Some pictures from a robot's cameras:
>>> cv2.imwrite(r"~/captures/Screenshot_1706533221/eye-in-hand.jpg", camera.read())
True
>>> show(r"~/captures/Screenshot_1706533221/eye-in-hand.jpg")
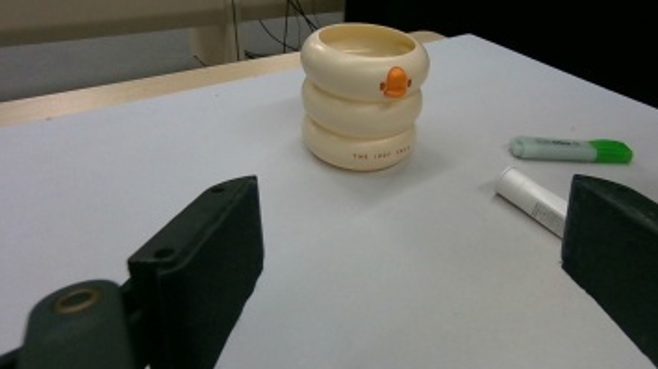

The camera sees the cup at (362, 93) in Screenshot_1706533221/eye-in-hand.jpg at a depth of 28.7 cm.
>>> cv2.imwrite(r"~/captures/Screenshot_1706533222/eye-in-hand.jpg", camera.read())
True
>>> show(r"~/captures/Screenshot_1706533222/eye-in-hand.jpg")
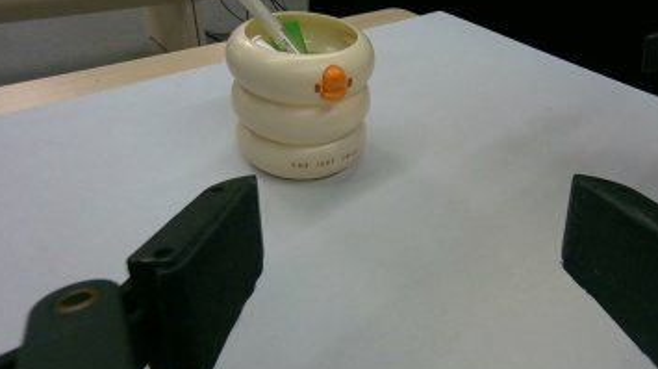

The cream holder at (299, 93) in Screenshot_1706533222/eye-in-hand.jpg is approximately 9.5 cm in width.
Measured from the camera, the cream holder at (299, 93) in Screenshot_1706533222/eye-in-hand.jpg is 25.1 cm away.
